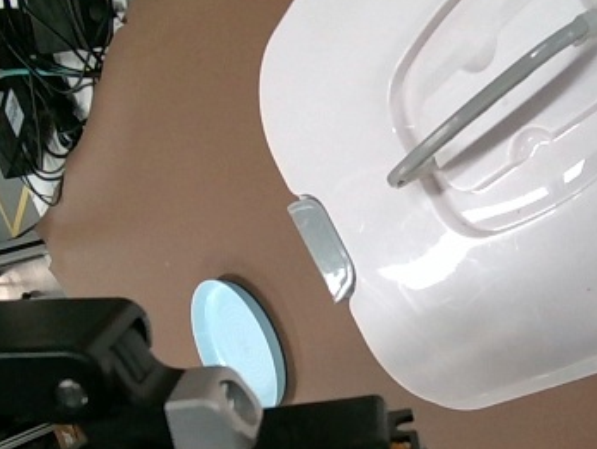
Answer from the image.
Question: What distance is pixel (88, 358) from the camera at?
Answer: 13.1 cm

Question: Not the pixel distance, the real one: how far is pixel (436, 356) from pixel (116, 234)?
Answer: 81.1 cm

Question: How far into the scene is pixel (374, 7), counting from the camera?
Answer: 32.2 cm

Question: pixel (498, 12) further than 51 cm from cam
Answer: no

